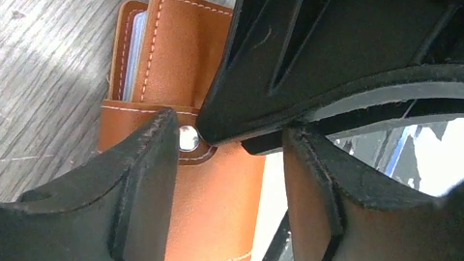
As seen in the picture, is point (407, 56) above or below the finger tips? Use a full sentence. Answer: In the picture, point (407, 56) is above the finger tips.
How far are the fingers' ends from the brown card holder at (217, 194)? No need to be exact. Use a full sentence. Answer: The distance separating the brown card holder at (217, 194) from the fingertips is 3 centimeters.
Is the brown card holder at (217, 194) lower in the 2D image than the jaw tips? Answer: Yes.
